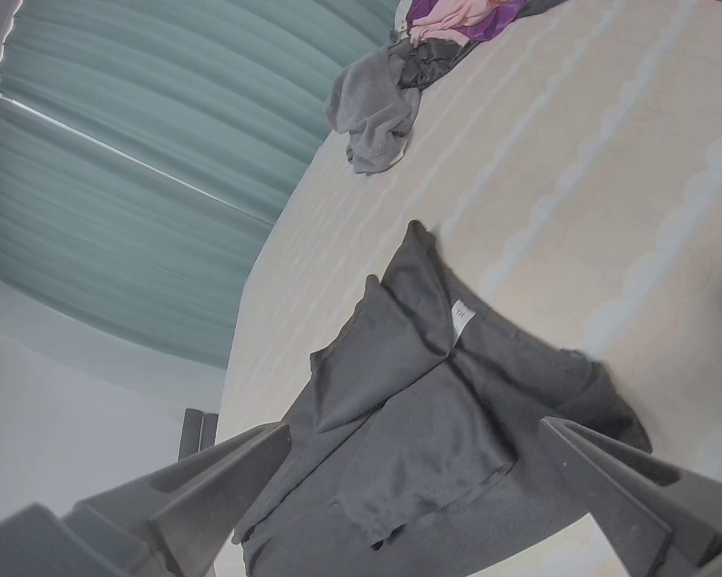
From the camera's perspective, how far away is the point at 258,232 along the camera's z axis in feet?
5.741

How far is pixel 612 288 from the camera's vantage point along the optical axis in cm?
9.8

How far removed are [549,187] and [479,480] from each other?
181 millimetres

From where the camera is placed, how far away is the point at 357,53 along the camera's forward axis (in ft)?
3.865

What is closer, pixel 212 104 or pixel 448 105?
pixel 448 105

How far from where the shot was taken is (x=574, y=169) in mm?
133

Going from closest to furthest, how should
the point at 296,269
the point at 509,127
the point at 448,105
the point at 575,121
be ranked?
the point at 575,121
the point at 509,127
the point at 448,105
the point at 296,269

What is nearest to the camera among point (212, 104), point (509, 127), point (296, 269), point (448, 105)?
point (509, 127)

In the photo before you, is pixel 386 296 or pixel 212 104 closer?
pixel 386 296

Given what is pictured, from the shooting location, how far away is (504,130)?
200mm

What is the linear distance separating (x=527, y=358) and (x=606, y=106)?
18.2 centimetres

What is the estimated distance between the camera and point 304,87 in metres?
1.261

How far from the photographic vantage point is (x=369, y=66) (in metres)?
0.370

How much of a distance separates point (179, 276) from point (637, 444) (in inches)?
90.28

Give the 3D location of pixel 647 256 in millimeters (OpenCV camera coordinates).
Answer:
(133, -16, 85)

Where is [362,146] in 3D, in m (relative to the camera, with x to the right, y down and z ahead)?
(-0.003, -0.197, 0.357)

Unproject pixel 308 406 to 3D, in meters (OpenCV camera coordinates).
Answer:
(-0.063, 0.135, 0.304)

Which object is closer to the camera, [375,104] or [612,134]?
[612,134]

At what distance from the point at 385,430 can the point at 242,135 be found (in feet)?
5.445

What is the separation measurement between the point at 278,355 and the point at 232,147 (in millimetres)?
1400

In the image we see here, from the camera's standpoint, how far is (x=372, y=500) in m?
0.159

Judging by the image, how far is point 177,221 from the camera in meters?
1.599

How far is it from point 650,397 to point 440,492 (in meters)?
0.117
